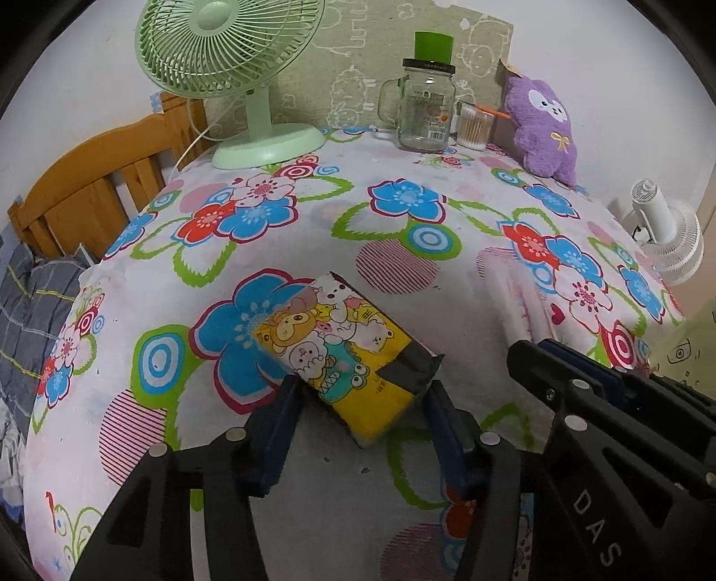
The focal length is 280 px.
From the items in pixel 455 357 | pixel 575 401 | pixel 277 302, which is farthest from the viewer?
pixel 277 302

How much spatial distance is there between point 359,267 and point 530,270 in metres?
0.13

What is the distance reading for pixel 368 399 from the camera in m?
0.10

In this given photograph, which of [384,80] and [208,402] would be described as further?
[384,80]

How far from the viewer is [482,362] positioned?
0.14 m

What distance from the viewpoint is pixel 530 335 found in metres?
0.14

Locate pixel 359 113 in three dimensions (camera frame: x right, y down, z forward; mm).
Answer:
(-3, -356, 401)

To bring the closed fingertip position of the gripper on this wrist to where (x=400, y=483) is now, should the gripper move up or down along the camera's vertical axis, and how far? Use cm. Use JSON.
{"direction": "down", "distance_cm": 3.7}

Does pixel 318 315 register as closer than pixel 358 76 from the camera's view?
Yes

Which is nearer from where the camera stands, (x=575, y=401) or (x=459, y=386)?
(x=575, y=401)

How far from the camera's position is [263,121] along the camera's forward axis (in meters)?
0.30

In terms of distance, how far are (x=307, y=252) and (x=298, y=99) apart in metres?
0.39

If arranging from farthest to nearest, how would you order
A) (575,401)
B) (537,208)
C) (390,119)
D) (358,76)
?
(390,119)
(358,76)
(537,208)
(575,401)

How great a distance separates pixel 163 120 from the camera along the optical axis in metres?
0.31

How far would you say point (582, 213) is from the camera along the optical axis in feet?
0.89

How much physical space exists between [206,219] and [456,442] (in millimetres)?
259

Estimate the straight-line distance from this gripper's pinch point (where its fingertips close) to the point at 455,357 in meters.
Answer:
0.05

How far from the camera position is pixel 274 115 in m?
0.39

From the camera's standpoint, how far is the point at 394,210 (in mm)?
225

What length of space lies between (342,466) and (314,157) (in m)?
0.34

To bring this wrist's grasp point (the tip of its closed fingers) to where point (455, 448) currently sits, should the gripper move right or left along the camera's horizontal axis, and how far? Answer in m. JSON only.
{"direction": "right", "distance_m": 0.028}

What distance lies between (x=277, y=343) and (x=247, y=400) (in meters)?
0.04

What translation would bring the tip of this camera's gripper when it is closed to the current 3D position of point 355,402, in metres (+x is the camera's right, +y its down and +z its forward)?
(-0.002, -0.001, -0.032)

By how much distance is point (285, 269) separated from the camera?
0.18 metres

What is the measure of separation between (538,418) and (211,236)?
0.26 metres

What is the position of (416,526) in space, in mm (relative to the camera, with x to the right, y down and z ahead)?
(23, 88, 86)

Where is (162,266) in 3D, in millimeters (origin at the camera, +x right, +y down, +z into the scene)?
(-161, -38, 179)
